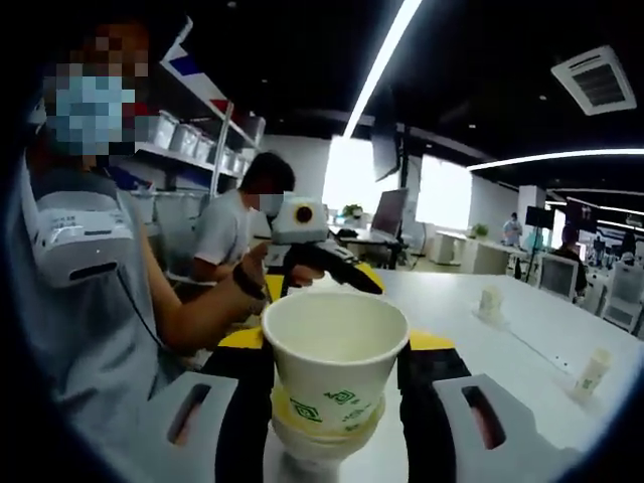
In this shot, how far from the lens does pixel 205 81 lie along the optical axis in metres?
1.961

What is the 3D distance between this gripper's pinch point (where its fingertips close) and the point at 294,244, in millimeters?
178

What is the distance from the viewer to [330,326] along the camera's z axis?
0.423ft

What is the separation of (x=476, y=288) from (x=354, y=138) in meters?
4.951

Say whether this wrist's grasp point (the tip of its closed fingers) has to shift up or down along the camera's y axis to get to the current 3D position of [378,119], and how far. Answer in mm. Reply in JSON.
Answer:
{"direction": "up", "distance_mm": 708}

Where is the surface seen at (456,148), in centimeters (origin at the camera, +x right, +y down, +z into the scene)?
(286.0, -200.2, 397.4)

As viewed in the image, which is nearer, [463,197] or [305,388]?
[305,388]

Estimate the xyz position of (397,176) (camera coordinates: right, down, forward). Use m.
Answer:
(1.660, -1.476, 4.990)

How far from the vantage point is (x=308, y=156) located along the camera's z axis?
4.921 m

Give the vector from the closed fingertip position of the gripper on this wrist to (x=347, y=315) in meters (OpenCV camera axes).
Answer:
(-0.001, -0.005, 0.000)

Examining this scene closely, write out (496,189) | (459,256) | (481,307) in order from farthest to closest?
(496,189) > (459,256) > (481,307)

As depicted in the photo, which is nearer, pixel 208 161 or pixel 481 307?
pixel 481 307

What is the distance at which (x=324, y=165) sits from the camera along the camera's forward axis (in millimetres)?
4954

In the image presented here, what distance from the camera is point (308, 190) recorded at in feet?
16.413

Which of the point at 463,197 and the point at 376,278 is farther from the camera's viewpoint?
the point at 463,197

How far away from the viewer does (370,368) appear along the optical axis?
0.075m

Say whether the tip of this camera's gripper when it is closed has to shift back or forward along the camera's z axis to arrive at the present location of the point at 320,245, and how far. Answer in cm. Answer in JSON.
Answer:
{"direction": "forward", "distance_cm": 16.8}

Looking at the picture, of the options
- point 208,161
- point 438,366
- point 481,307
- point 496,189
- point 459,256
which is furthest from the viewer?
point 496,189

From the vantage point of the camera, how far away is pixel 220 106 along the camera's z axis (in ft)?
7.560

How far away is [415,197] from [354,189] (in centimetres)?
158.9

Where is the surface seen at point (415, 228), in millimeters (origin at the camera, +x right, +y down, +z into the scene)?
(2117, -175, 5102)

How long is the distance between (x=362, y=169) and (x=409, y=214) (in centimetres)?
160.7

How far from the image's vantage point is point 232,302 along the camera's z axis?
36.4 centimetres

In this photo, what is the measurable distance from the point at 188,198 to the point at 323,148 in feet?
12.871

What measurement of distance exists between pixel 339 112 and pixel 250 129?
5.945ft

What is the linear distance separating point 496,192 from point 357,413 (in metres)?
7.226

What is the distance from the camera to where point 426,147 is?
4.568m
